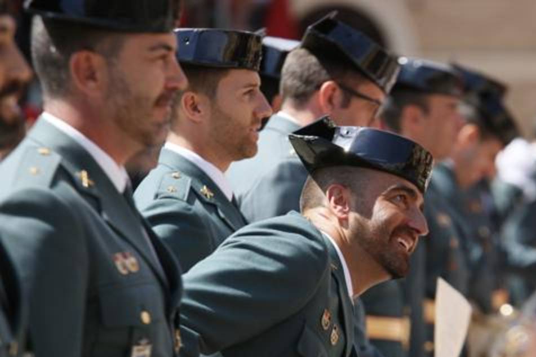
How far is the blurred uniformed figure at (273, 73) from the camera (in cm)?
1153.9
